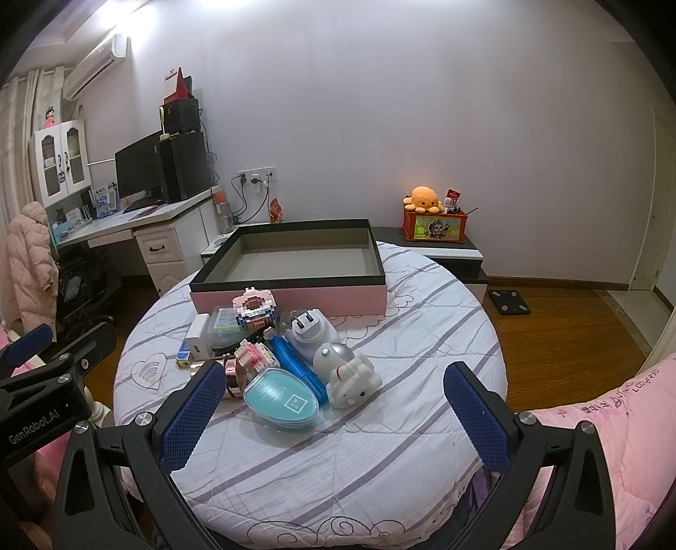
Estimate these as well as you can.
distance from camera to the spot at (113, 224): 1081 mm
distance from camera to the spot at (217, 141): 1288 mm
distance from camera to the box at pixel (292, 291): 342 mm
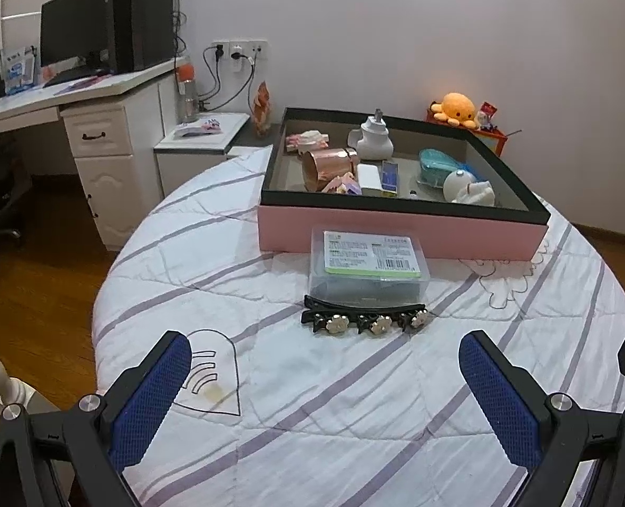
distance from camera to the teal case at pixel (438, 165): 357 mm
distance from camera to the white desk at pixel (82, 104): 828 mm
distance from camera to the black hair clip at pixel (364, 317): 224 mm
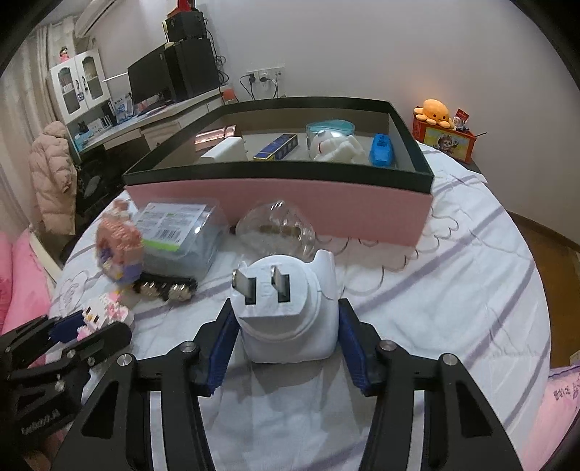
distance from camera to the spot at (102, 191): 1310 mm
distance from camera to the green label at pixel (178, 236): 145 mm
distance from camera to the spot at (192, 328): 129 mm
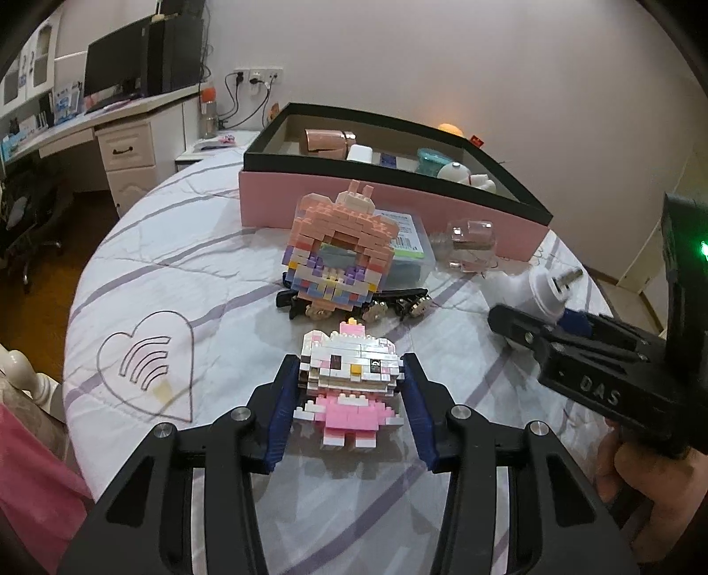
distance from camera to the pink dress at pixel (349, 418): 95 mm
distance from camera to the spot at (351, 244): 127 mm
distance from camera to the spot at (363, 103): 1089 mm
